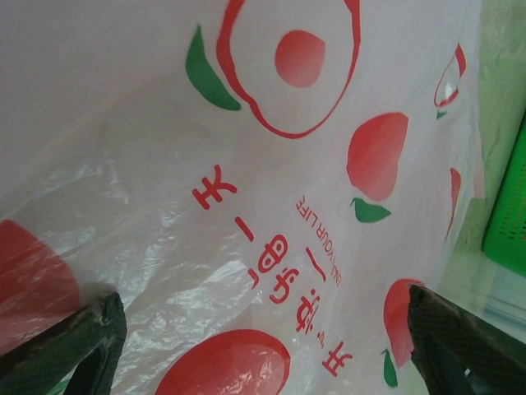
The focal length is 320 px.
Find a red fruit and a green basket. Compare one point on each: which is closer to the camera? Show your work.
Red fruit: pixel (376, 141), depth ≈ 16.4 cm
Green basket: pixel (505, 238), depth ≈ 45.2 cm
Compare the depths: 16.4 < 45.2
Answer: red fruit
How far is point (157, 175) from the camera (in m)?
0.09
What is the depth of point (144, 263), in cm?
9.3
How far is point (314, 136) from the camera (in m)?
0.13
